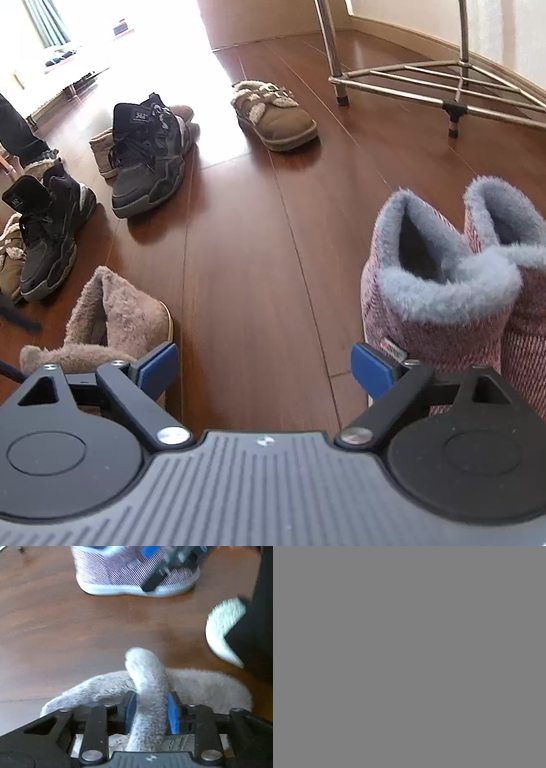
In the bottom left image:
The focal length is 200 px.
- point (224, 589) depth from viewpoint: 33.2 cm
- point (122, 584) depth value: 30.8 cm
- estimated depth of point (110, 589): 31.9 cm
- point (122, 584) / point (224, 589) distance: 18.7 cm
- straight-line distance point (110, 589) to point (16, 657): 20.1 cm
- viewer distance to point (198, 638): 29.4 cm
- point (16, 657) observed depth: 30.6 cm
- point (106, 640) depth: 30.4 cm
